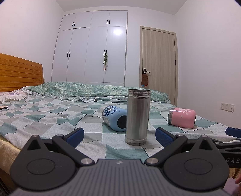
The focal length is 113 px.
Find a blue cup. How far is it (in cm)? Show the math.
Position in the image: (115, 119)
Opposite edges: (113, 130), (114, 105)
Apparent size = √((114 − 113)² + (130 − 105)²) = 25 px
True size ≈ 8.5 cm
Distance from the camera = focal length × true size ÷ apparent size = 113 × 8.5 ÷ 25 = 38.4 cm
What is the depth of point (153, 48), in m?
2.15
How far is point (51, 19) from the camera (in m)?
1.65
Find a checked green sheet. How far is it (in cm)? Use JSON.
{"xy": [45, 120], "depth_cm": 35.8}
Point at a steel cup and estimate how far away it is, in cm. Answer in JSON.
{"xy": [137, 116], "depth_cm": 26.4}
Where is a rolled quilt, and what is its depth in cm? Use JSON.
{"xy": [90, 89], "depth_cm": 116.4}
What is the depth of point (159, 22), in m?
2.08
